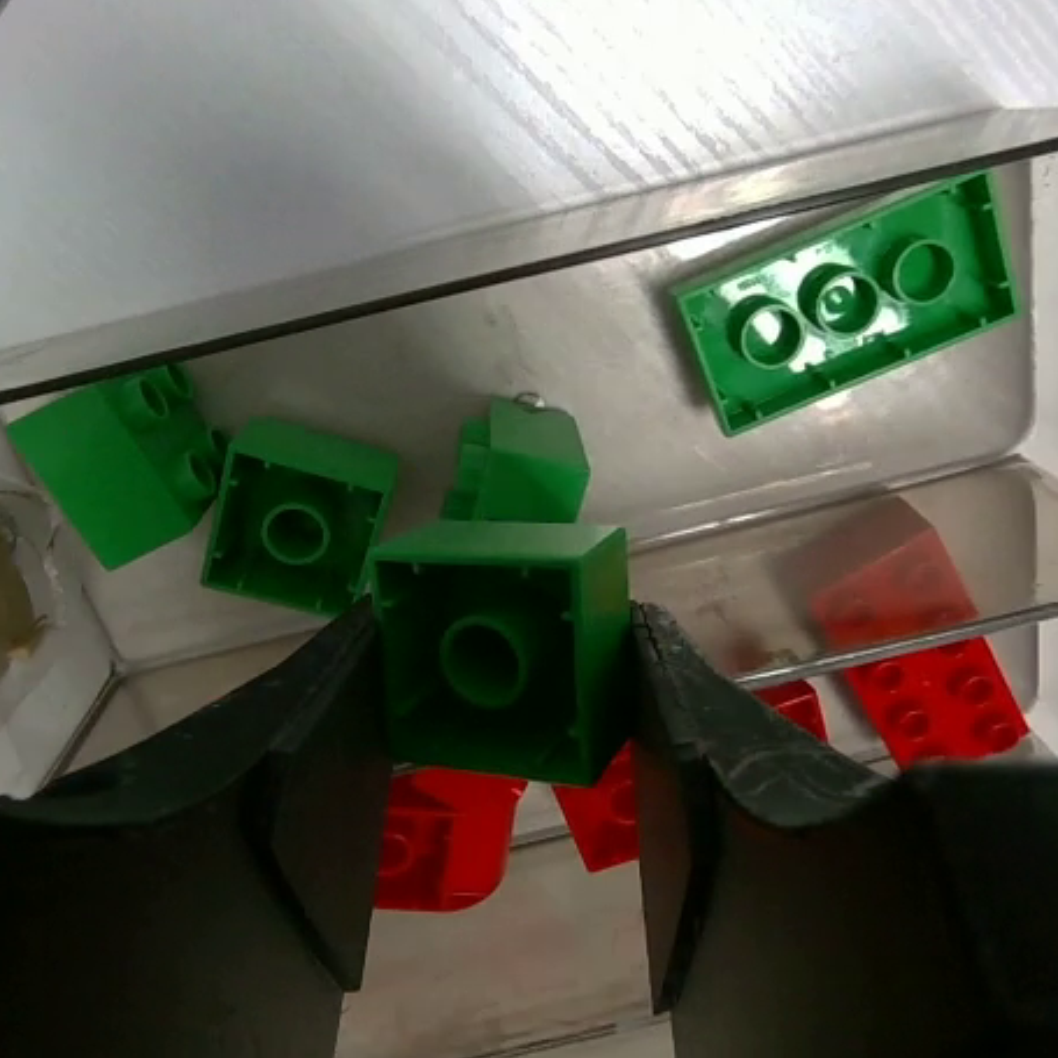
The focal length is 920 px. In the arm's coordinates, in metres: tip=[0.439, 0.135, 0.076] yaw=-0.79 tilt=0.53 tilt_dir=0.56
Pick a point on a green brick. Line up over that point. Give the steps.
Green brick: pixel (501, 612)
Spot straight below the gripper: (514, 620)
Error right in the picture ≈ -0.003 m
Error up in the picture ≈ 0.010 m
Picture right, in the arm's axes = (cos(yaw), sin(yaw)) = (cos(-0.79), sin(-0.79)) = (0.704, -0.710)
Picture up, in the arm's axes = (-sin(yaw), cos(yaw)) = (0.710, 0.704)
Move = error right × picture right + error up × picture up = -0.003 × (0.704, -0.710) + 0.010 × (0.710, 0.704) = (0.005, 0.009) m
New position = tip + move = (0.439, 0.135) + (0.005, 0.009) = (0.444, 0.144) m
Distance to move = √(0.005² + 0.009²) = 0.010 m
Lined up before the move (within 0.02 m)? 0.010 < 0.02, so yes
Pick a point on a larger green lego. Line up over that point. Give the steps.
Larger green lego: pixel (847, 301)
Spot straight below the gripper: (514, 620)
Error right in the picture ≈ 0.072 m
Error up in the picture ≈ 0.044 m
Picture right, in the arm's axes = (cos(yaw), sin(yaw)) = (cos(-0.79), sin(-0.79)) = (0.704, -0.710)
Picture up, in the arm's axes = (-sin(yaw), cos(yaw)) = (0.710, 0.704)
Move = error right × picture right + error up × picture up = 0.072 × (0.704, -0.710) + 0.044 × (0.710, 0.704) = (0.082, -0.020) m
New position = tip + move = (0.439, 0.135) + (0.082, -0.020) = (0.521, 0.115) m
Distance to move = √(0.082² + (-0.020)²) = 0.084 m
Lined up before the move (within 0.02 m)? 0.084 ≥ 0.02, so no
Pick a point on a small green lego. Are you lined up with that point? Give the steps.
Small green lego: pixel (129, 456)
Spot straight below the gripper: (514, 620)
Error right in the picture ≈ -0.067 m
Error up in the picture ≈ 0.021 m
Picture right, in the arm's axes = (cos(yaw), sin(yaw)) = (cos(-0.79), sin(-0.79)) = (0.704, -0.710)
Picture up, in the arm's axes = (-sin(yaw), cos(yaw)) = (0.710, 0.704)
Move = error right × picture right + error up × picture up = -0.067 × (0.704, -0.710) + 0.021 × (0.710, 0.704) = (-0.032, 0.062) m
New position = tip + move = (0.439, 0.135) + (-0.032, 0.062) = (0.407, 0.197) m
Distance to move = √((-0.032)² + 0.062²) = 0.070 m
Lined up (within 0.02 m)? 0.070 ≥ 0.02, so no
